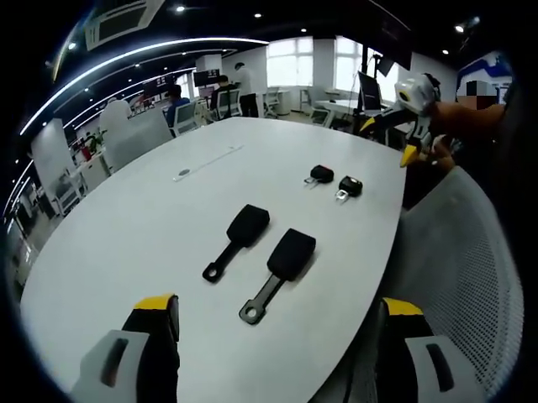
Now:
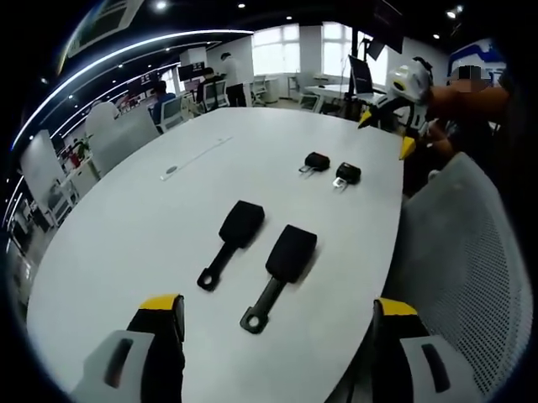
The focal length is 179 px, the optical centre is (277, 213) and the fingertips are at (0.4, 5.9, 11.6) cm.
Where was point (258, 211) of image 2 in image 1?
[264, 214]
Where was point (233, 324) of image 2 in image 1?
[232, 314]
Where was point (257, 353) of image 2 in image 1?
[253, 344]
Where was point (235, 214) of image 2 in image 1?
[243, 216]
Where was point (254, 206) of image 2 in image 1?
[260, 210]
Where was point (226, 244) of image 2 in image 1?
[232, 243]
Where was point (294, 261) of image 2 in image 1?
[294, 261]
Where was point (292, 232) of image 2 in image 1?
[294, 235]
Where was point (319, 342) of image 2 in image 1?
[312, 338]
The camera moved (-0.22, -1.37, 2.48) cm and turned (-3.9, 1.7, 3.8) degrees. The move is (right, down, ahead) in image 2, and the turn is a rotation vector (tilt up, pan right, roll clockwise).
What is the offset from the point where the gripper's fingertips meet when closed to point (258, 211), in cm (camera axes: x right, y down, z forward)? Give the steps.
Same point in image 1: (264, 214)
Lens distortion: small
Corrected for the turn = (264, 214) rotated by (3.9, -1.7, -3.8) degrees = (258, 203)
Disparity in y = 203 - 211 = -8 px, too small to triangulate
Estimated depth ≈ 28.4 cm
Right of the camera = (x - centre x) * depth / focal length = (258 - 277) * 28.4 / 179 = -3.0 cm
Down from the camera = (y - centre y) * depth / focal length = (211 - 213) * 28.4 / 179 = -0.3 cm
From the fingertips = (right, down, depth) - fingertips = (-3.0, -0.3, 28.4) - (0.4, 5.9, 11.6) = (-3.4, -6.2, 16.8) cm
Would closing now pinch that exact spot? no
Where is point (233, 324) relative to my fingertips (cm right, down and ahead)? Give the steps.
Same point in image 1: (232, 314)
Lens distortion: too large to triangulate
Estimated depth ≈ 19.0 cm
Right of the camera ≈ -5.5 cm
Down from the camera ≈ 14.0 cm
From the fingertips = (right, down, depth) - fingertips = (-5.5, 14.0, 19.0) - (0.4, 5.9, 11.6) = (-5.9, 8.1, 7.4) cm
Would closing now pinch that exact spot? no
